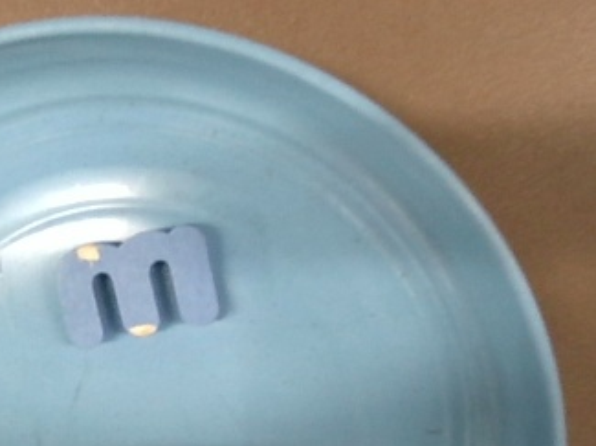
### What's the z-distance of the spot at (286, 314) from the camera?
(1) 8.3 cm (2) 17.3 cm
2

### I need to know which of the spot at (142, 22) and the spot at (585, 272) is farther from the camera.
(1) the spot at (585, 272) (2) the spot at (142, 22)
1

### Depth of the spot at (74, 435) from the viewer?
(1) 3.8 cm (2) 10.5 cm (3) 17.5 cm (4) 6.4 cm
3

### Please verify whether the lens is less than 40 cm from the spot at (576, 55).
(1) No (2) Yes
2

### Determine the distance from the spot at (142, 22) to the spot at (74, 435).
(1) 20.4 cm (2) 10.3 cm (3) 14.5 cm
2

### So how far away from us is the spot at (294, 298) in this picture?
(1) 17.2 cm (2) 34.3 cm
1

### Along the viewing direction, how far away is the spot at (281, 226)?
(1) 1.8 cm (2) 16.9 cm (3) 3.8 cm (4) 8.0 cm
2

